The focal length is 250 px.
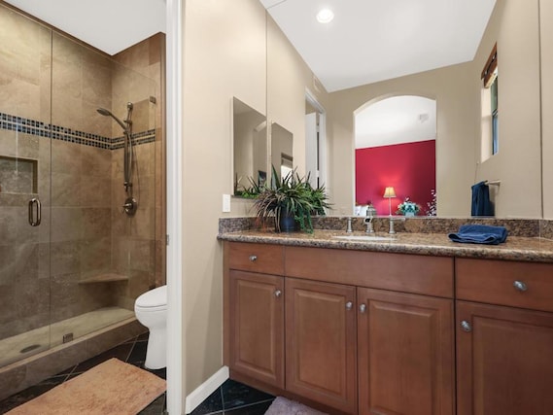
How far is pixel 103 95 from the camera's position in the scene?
8.19 feet

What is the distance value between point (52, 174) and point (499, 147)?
126 inches

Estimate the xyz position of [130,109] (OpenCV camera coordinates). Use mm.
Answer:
(-1410, -951, 2472)

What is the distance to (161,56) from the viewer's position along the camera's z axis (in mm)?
2341

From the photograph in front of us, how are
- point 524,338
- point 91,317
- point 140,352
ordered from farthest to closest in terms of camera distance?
point 91,317, point 140,352, point 524,338

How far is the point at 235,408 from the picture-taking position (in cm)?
135

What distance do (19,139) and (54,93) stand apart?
0.49 metres

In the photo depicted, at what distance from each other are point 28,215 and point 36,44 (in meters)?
1.38

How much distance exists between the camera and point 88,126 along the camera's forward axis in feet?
7.86

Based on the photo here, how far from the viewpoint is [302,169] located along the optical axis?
198 centimetres

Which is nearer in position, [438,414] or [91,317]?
[438,414]

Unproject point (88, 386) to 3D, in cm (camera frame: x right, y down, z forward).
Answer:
(-112, 107, 152)

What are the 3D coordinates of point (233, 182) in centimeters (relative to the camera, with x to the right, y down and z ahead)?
(-28, -17, 168)

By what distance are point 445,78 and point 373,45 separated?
1.71ft

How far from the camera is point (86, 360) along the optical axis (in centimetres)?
181

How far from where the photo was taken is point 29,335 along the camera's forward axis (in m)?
1.92

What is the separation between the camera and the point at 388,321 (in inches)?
43.2

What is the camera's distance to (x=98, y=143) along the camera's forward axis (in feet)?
8.12

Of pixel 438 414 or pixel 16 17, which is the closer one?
pixel 438 414

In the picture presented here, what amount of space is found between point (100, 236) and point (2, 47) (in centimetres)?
161

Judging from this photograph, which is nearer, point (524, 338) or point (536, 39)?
point (524, 338)

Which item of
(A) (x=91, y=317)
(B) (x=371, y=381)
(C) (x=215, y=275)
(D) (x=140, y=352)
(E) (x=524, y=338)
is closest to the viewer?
(E) (x=524, y=338)

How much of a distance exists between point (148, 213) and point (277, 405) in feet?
6.20
